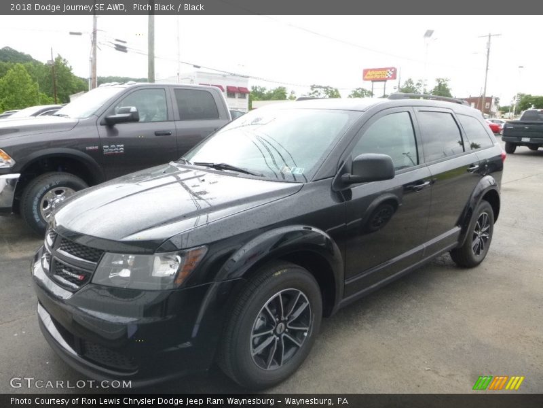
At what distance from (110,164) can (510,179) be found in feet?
33.4

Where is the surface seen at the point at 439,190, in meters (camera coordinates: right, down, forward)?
(1.47, -0.12, 3.73)

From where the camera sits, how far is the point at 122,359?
2115 millimetres

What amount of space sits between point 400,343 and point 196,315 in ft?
5.66

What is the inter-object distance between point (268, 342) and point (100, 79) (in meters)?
67.4

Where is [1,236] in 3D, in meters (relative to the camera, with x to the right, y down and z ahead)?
(-3.41, 0.41, 5.38)

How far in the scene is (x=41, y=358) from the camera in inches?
111

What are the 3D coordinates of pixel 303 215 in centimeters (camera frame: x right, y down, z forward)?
(20, 7, 259)

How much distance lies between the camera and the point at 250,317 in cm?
228

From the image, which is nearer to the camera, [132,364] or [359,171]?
[132,364]

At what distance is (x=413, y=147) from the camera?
11.7ft

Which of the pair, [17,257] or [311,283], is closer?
[311,283]

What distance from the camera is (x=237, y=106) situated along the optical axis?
60.3 m

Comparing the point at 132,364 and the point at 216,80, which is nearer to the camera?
the point at 132,364

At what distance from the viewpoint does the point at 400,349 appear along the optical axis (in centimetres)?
304

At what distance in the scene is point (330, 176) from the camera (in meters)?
2.82

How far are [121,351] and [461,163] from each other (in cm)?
341

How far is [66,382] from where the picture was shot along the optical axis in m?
2.58

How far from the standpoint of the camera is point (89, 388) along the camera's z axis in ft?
8.29

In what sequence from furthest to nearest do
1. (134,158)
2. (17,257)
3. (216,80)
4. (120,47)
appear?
(216,80)
(120,47)
(134,158)
(17,257)

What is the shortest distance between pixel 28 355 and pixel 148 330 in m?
1.39

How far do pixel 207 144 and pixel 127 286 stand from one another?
192cm

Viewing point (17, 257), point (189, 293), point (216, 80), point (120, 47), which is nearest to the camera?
point (189, 293)
